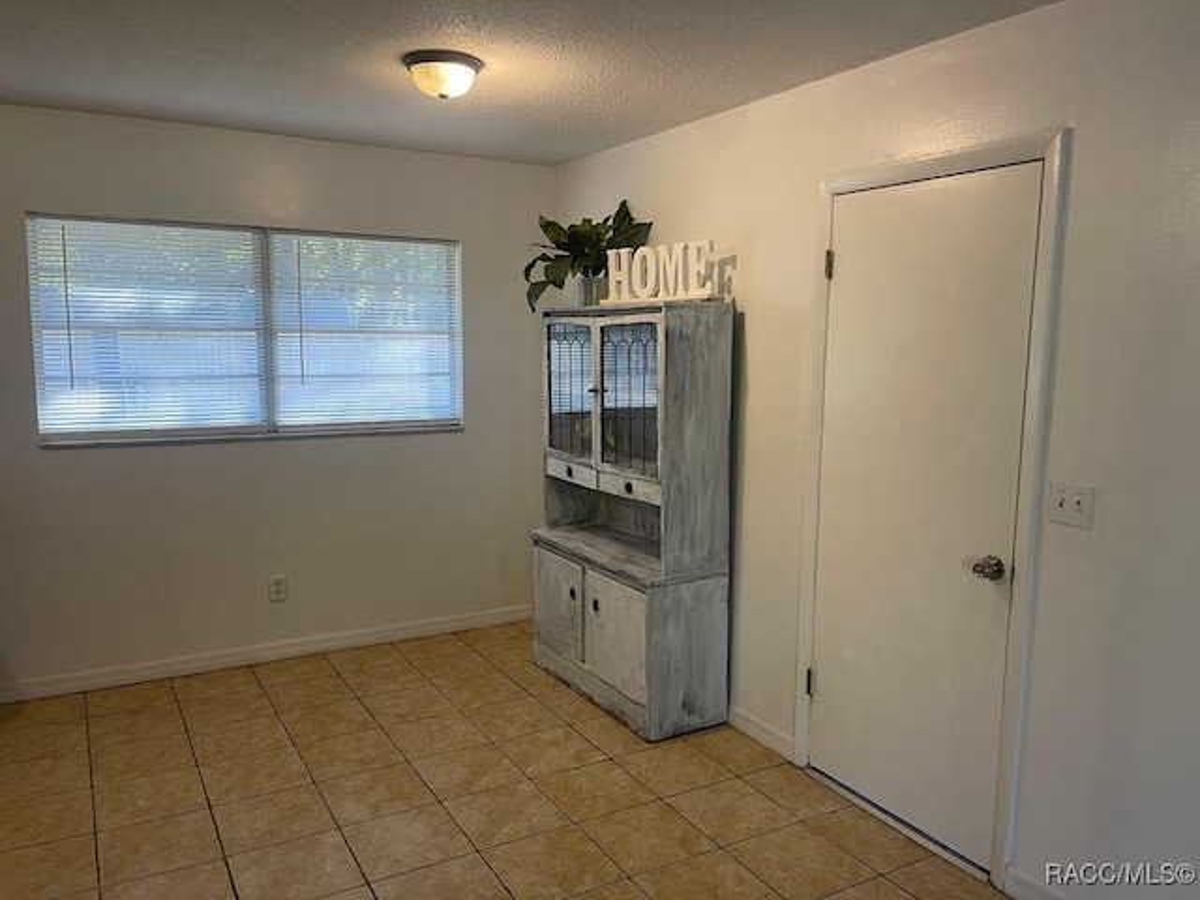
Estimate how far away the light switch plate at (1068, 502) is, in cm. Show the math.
Endpoints: (1047, 505), (1094, 505)
True size ≈ 12.5 cm
Apparent size = 1094 − 1047 = 47 px
Focal length ≈ 870 px
Depth = focal length × true size / apparent size = 870 × 12.5 / 47 = 231.4 cm
